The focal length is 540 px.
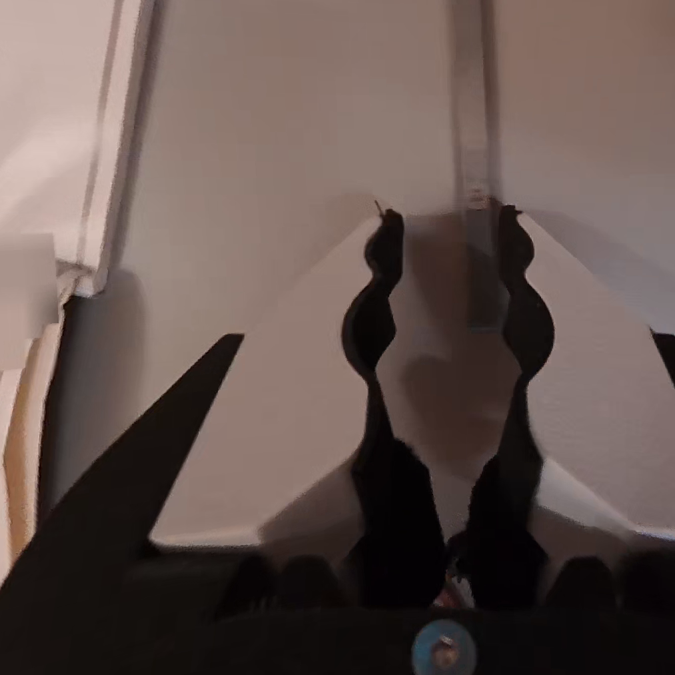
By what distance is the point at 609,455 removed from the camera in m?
0.069

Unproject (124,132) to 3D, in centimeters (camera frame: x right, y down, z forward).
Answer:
(-5.9, -6.0, 16.6)

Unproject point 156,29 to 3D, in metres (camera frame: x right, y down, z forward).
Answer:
(-0.051, -0.090, 0.162)

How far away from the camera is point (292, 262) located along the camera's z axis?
16.5 centimetres

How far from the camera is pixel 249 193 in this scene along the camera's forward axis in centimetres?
16.4

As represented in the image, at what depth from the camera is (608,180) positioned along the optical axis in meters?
0.139

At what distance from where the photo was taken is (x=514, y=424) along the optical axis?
77 millimetres

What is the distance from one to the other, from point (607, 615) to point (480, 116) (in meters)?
0.127

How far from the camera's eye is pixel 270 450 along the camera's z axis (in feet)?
0.261

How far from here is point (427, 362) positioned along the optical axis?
161 mm

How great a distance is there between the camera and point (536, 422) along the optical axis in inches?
2.96

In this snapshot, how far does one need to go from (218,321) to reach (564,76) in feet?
0.411

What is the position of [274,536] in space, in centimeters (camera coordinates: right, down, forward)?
(-0.6, 2.3, 6.9)

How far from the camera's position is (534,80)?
0.139 metres
